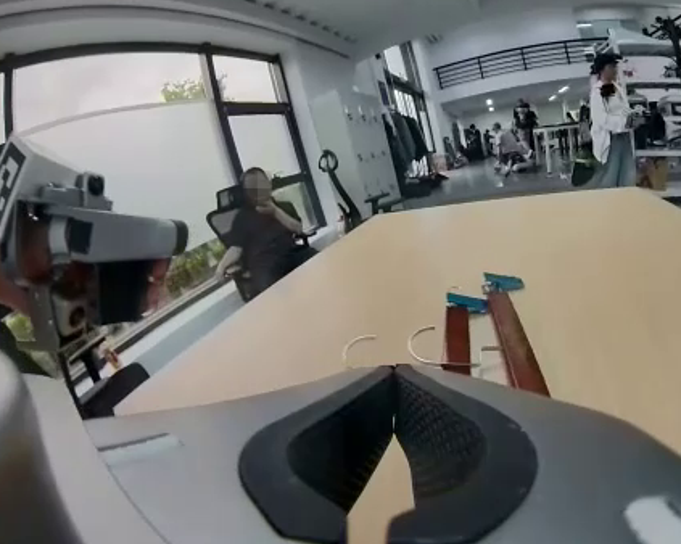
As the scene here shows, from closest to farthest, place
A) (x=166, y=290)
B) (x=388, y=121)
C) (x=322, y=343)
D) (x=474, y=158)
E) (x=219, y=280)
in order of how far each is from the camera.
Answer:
(x=322, y=343), (x=219, y=280), (x=166, y=290), (x=388, y=121), (x=474, y=158)

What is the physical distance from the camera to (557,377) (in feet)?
0.52

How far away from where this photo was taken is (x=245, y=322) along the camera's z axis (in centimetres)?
47.8

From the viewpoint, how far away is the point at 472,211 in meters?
0.68

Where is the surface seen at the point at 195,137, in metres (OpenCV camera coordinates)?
(-1.338, -1.144, 1.898)

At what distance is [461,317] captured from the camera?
27.5 centimetres

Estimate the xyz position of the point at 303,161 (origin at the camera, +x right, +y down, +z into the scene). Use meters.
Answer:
(-0.478, -1.309, 2.783)

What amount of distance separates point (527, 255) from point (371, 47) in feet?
12.66

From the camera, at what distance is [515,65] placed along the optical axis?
293.7 cm

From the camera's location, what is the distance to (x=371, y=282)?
46.6 centimetres

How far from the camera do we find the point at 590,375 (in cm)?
14.1

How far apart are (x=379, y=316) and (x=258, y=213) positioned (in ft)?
4.98

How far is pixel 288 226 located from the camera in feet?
5.73

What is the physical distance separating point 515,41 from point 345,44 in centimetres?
368.0

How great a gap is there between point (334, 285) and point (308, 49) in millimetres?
3209

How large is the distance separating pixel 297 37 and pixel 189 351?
3.23m

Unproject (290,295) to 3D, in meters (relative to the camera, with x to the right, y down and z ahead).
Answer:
(-0.108, 0.050, 0.533)

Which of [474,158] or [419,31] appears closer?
[419,31]

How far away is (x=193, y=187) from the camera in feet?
6.45

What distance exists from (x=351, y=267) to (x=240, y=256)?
4.375 feet

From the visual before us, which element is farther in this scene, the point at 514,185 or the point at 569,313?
the point at 514,185

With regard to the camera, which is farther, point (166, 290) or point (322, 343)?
point (166, 290)

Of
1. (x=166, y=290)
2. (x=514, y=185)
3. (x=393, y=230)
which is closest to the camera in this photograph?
(x=393, y=230)
